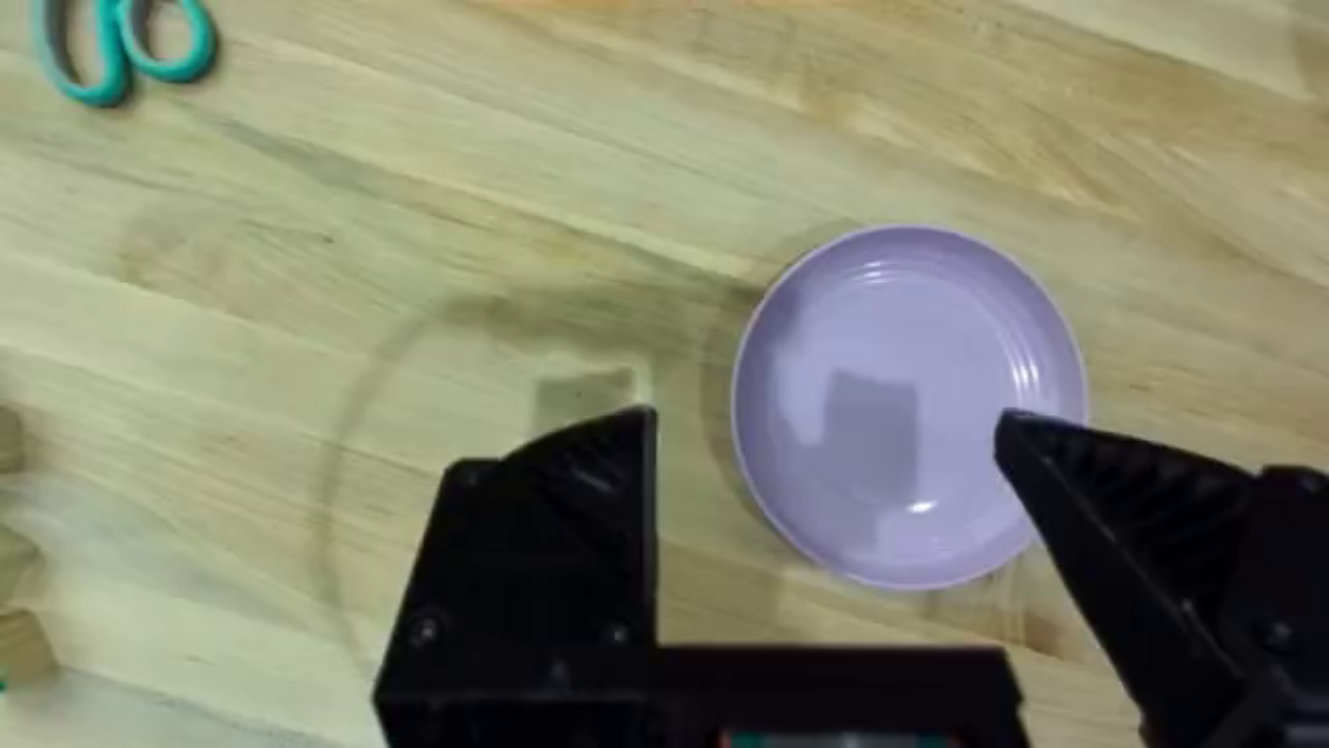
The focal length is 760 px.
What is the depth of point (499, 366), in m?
0.379
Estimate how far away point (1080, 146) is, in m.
0.401
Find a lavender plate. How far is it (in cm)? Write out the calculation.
Location: (906, 335)
Endpoints: (829, 568), (974, 242)
Size in the image = √((974 − 829)² + (568 − 242)²) = 357 px
Actual size ≈ 17.5 cm
Distance from the camera = focal length × actual size / size in the image = 760 × 17.5 / 357 = 37.3 cm
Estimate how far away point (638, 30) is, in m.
0.392
